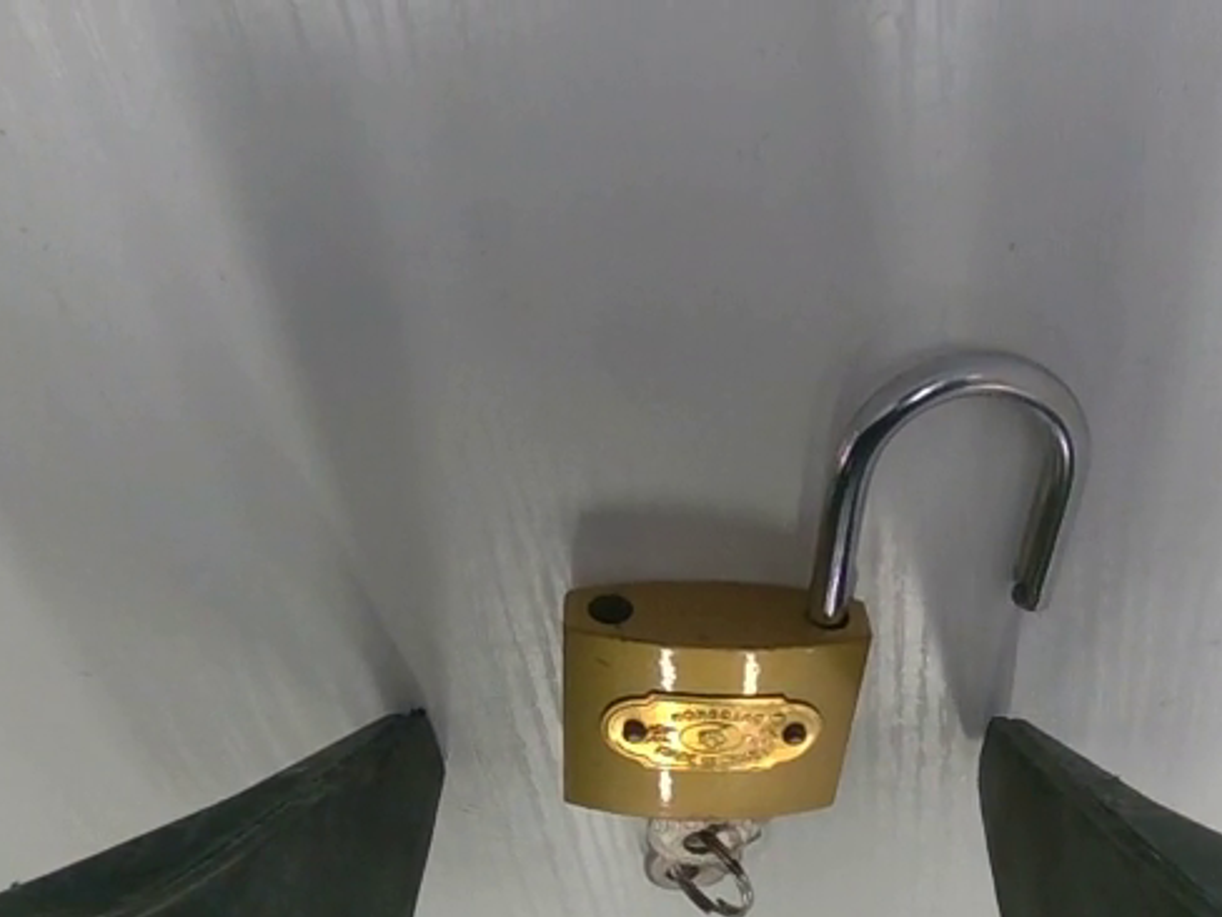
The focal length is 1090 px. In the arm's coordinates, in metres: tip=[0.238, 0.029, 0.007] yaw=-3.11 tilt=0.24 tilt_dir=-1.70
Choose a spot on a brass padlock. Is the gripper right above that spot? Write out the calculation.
Brass padlock: pixel (712, 665)
Where the gripper would land: (711, 733)
Error right in the image ~ 0.001 m
Error up in the image ~ 0.022 m
Image right, in the arm's axes = (cos(yaw), sin(yaw)) = (cos(-3.11), sin(-3.11)) = (-1.000, -0.032)
Image up, in the arm's axes = (-sin(yaw), cos(yaw)) = (0.032, -1.000)
Move = error right * image right + error up * image up = 0.001 * (-1.000, -0.032) + 0.022 * (0.032, -1.000) = (0.000, -0.022) m
Goal = tip + move = (0.238, 0.029) + (0.000, -0.022) = (0.238, 0.007) m
Length of the move = sqrt(0.000**2 + (-0.022)**2) = 0.022 m
Lined up (within 0.02 m)? 0.022 >= 0.02, so no
